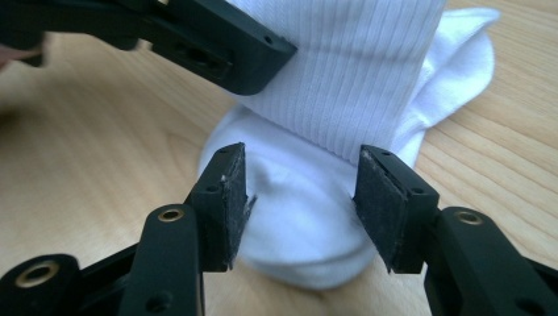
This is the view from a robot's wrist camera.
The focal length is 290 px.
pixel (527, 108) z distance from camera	14.0 centimeters.
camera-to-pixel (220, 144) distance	12.8 centimeters.
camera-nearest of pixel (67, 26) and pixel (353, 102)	Pixel (67, 26).
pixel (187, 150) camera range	13.6 centimeters.
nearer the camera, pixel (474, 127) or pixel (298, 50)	Pixel (298, 50).
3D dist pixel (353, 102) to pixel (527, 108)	10.3 centimeters.
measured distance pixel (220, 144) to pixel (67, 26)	7.0 centimeters.
